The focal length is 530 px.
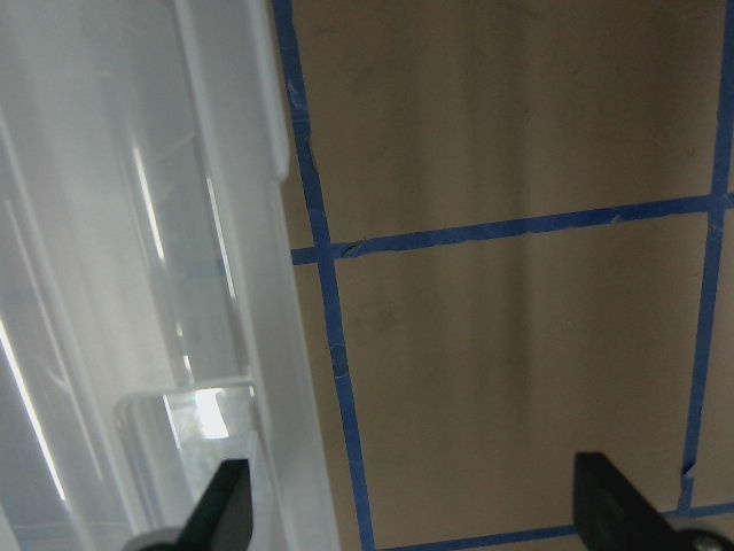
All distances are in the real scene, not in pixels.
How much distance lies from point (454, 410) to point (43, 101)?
0.303 metres

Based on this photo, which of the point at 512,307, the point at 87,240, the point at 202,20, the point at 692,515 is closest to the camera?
the point at 202,20

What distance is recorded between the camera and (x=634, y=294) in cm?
33.8

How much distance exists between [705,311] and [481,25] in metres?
0.230

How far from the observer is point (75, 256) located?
0.298 m

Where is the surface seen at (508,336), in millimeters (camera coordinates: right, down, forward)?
(90, 39, 344)

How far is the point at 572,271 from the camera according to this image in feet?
1.083

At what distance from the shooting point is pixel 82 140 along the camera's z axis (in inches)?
11.12

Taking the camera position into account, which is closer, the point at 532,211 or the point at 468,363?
the point at 532,211

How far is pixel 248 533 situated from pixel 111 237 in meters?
0.212

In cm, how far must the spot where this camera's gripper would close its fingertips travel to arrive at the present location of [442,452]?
22.5

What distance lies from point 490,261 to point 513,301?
0.103 feet

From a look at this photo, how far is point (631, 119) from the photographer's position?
0.301 meters

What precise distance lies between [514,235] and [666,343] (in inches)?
5.19

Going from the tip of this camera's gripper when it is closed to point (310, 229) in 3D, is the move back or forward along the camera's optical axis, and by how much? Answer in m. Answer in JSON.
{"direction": "forward", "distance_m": 0.153}

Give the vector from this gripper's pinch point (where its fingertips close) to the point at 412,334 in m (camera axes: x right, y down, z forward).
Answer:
(0.016, -0.020, 0.180)

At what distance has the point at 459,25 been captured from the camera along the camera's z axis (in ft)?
0.921

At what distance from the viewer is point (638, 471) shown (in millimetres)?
385

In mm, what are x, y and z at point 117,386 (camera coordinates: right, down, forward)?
(-154, 68, 326)

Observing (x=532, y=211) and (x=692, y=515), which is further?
(x=692, y=515)

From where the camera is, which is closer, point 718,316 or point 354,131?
point 354,131

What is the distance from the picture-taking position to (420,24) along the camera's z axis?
0.917ft

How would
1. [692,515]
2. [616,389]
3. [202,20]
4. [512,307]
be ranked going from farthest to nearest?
[692,515] > [616,389] > [512,307] > [202,20]

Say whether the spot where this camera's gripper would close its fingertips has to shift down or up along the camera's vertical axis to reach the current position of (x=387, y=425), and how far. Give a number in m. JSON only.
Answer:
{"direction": "down", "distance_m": 0.044}

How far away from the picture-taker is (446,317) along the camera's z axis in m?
0.337

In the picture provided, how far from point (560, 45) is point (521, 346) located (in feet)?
0.590

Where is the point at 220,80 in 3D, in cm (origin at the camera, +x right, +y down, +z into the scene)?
(-7.9, -10.3, 28.2)
